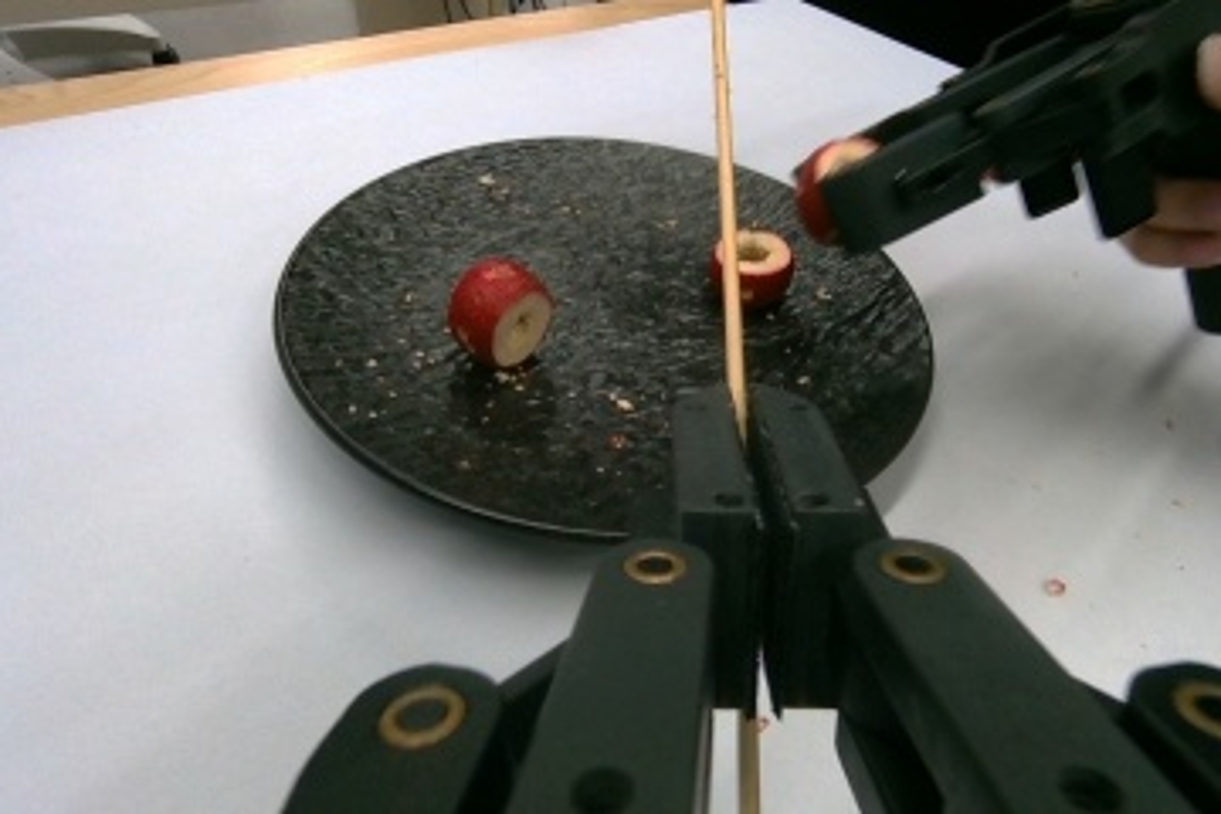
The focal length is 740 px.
- Assuming the black stone plate seen at x=530, y=446 stays put, should the fruit slice seen at x=503, y=303 be carried down or up in the picture to reach it?
- Down.
- Is the 10 millimetres opening of the gripper too small for the fruit slice seen at x=503, y=303? Yes or no?
- Yes.
